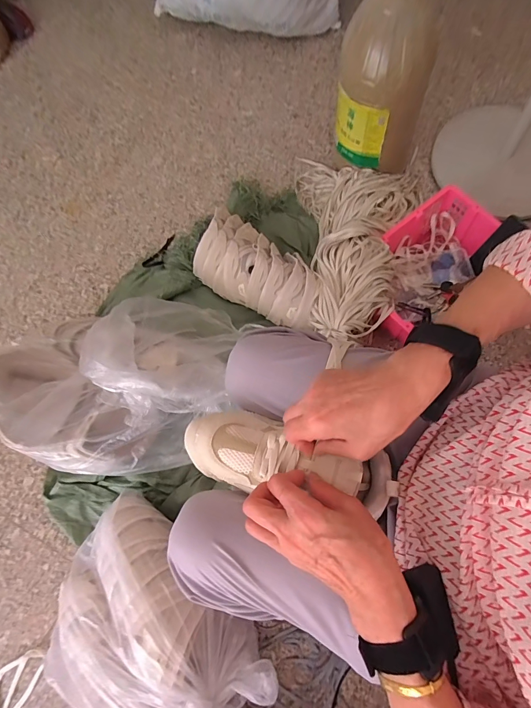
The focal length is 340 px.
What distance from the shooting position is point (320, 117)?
46.84 inches

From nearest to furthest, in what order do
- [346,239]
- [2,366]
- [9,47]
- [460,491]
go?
[460,491] < [2,366] < [346,239] < [9,47]

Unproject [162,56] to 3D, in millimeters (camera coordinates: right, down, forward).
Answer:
(-294, -873, 1265)

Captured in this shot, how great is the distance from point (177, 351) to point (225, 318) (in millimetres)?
168

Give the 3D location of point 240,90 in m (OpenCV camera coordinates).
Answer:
(-0.057, -0.766, 1.211)

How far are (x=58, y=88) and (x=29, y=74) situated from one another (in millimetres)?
117

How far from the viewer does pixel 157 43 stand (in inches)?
50.33

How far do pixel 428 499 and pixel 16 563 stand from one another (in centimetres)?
90.0

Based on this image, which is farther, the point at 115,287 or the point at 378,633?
the point at 115,287

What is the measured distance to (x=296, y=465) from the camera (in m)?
0.346

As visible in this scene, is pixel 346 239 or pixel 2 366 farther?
pixel 346 239

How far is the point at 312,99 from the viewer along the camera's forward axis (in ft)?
3.947

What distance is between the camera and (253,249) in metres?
0.835

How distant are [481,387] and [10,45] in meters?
1.671

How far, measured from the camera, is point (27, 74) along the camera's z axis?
1278 millimetres

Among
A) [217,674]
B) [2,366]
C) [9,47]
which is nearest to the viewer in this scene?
[217,674]

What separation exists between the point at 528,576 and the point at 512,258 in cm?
25.7

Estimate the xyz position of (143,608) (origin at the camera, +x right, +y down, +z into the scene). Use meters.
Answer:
(-0.194, 0.418, 0.513)

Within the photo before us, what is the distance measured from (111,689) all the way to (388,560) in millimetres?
554

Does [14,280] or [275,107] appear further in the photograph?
[275,107]

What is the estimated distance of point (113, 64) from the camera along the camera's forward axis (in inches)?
49.76

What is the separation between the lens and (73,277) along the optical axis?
1.021 m

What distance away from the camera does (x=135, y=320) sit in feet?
2.610
